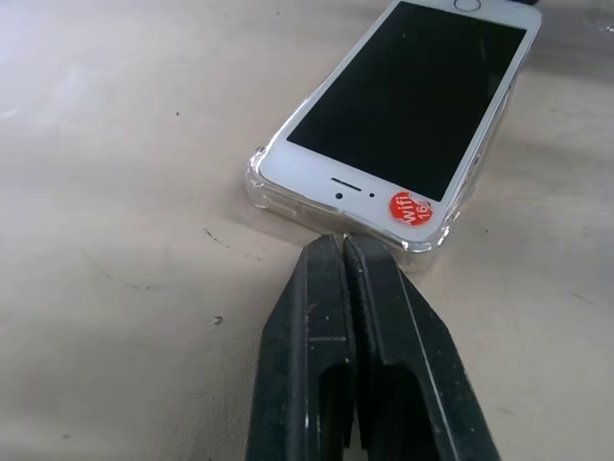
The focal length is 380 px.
Out of the spot at (252,213) and the spot at (387,25), which is closer in?
=> the spot at (252,213)
The spot at (477,107) is how far from the camera?
=> 120 millimeters
distance from camera to the spot at (67,296)?
=> 100 millimeters
What's the depth to the spot at (99,275)?
=> 104 millimeters
